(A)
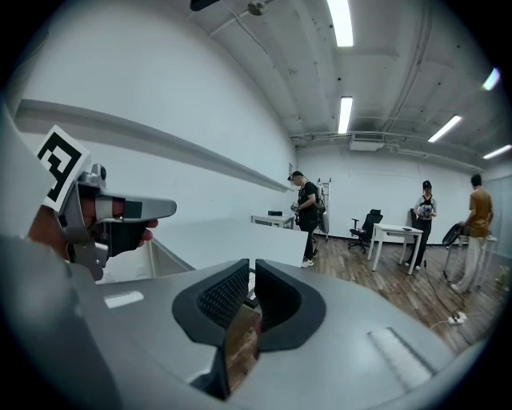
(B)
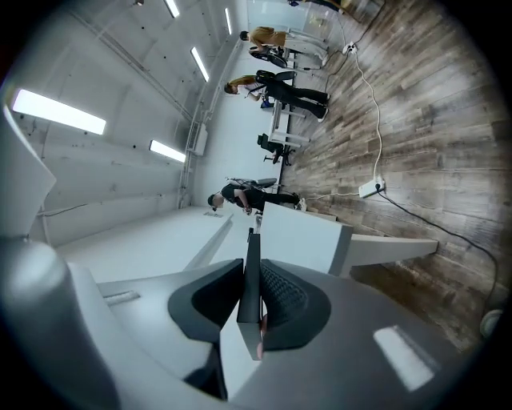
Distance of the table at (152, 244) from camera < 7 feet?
Yes.
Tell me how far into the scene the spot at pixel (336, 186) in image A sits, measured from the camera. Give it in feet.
Estimated at 10.6 feet.
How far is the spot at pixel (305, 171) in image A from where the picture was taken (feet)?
I'd say 12.3 feet.
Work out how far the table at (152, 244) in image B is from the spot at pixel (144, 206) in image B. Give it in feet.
Around 4.3 feet.
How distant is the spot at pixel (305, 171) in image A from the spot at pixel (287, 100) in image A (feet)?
My estimate is 7.3 feet.
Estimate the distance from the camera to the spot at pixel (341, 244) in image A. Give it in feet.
Estimated at 8.7 feet.
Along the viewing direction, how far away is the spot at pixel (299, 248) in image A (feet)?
Maybe 2.2 feet.
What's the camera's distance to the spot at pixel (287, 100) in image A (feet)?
Roughly 6.6 feet.
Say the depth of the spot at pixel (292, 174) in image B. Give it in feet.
It's about 9.0 feet away.
